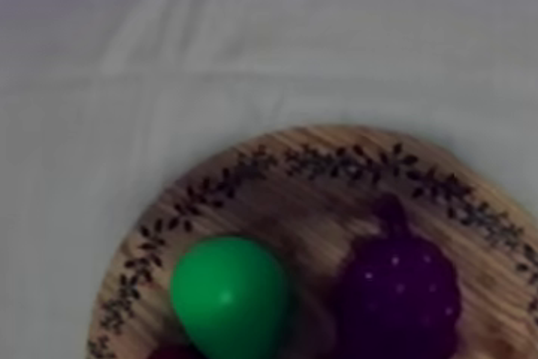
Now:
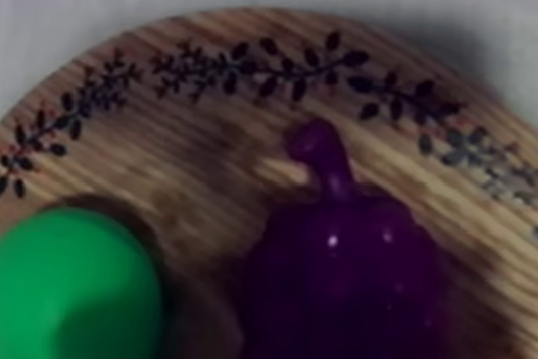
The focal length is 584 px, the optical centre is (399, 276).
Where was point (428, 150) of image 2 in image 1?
[453, 216]
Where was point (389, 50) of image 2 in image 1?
[430, 155]
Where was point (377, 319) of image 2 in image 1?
[420, 303]
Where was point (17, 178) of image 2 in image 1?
[186, 219]
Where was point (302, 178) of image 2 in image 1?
[376, 231]
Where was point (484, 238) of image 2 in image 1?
[487, 270]
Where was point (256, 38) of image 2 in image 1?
[350, 144]
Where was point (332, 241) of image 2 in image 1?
[395, 261]
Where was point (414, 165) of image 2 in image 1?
[444, 225]
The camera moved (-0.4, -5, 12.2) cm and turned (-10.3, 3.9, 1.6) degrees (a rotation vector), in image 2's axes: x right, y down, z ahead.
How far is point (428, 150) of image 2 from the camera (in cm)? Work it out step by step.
Same point in image 1: (453, 216)
Lens distortion: small
With the camera's turn undone = (453, 216) rotated by (10.3, -3.9, -1.6) degrees = (411, 106)
Parallax in y = 106 − 150 = -44 px
Pixels from centre = 106 − 276 = -170 px
Depth = (focal length × move down − pixels from centre × move ahead) ÷ parallax = (584 × (-5) − (-170) × 12.2) ÷ (-44) = (-2920 − (-2074)) ÷ (-44) = -846 ÷ (-44) = 19.2 cm
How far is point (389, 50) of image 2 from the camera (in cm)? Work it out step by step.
Same point in image 1: (430, 155)
Lens distortion: too large to triangulate
Depth ≈ 18.7 cm
